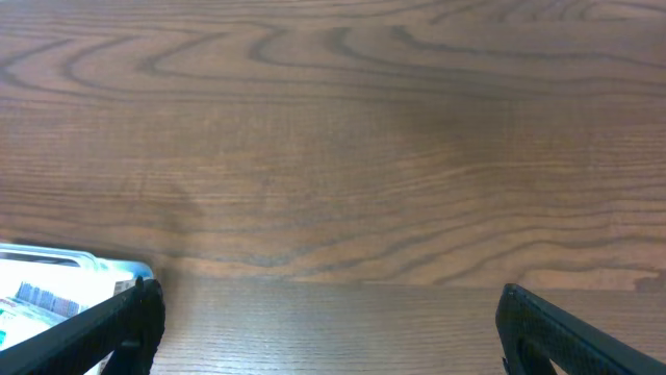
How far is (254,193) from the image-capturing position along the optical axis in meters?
0.358

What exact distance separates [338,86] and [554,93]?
0.752ft

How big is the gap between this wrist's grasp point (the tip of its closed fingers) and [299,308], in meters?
0.250

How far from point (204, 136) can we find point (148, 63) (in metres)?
0.126

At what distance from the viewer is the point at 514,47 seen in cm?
37.0

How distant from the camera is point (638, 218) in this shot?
320 millimetres

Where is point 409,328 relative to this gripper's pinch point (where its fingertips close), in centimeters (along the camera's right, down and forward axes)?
(7.5, 9.9, 22.0)

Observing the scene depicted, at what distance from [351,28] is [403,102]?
111 millimetres

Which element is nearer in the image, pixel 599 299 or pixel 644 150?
pixel 599 299

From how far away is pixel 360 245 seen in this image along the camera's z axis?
336 millimetres

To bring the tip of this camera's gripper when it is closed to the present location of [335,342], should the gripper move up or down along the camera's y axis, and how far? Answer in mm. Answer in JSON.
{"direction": "down", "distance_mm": 113}

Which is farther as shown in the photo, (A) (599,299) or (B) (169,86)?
(B) (169,86)

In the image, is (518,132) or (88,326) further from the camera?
(518,132)

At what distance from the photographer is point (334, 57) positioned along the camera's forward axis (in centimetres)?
38.7

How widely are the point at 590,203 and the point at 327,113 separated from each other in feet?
0.916

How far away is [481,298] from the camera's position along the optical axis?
315mm

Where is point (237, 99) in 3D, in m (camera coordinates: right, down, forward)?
(-0.105, -0.099, 0.385)

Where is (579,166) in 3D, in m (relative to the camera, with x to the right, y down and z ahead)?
(0.250, -0.020, 0.336)

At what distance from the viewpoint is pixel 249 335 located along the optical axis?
1.071 feet

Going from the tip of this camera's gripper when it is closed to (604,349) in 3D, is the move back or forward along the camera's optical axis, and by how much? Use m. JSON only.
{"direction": "back", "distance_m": 0.034}

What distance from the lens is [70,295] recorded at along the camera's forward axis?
0.314 meters

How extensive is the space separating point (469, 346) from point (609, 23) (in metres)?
0.375

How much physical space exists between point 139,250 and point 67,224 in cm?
9.3

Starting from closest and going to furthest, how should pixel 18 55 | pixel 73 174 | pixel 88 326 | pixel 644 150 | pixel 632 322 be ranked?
pixel 88 326
pixel 632 322
pixel 644 150
pixel 73 174
pixel 18 55

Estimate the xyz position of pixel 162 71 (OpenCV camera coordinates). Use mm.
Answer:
(-200, -137, 402)

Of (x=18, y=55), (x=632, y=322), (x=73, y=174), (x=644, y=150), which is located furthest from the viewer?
(x=18, y=55)

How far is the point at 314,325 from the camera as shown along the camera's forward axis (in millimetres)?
323
